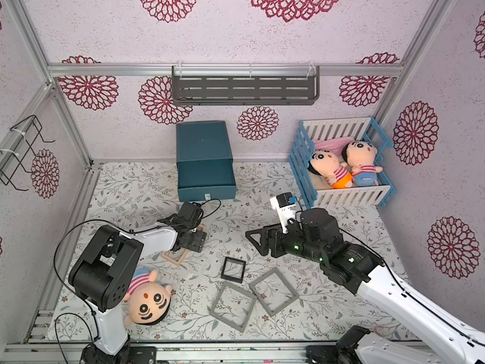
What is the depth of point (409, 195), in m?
0.97
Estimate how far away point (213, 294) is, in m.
0.87
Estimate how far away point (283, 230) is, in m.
0.66
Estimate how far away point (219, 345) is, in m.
0.78
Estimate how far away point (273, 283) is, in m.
0.90
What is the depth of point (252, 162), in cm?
124.6
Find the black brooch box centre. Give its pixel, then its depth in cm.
(233, 269), 93.0 cm
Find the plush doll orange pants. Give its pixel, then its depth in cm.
(325, 163), 104.9 cm
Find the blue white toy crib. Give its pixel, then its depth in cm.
(334, 162), 103.8 cm
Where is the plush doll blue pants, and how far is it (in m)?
(360, 155), 1.045 m
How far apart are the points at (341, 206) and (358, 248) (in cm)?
56.7
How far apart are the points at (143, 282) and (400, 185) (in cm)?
94.2
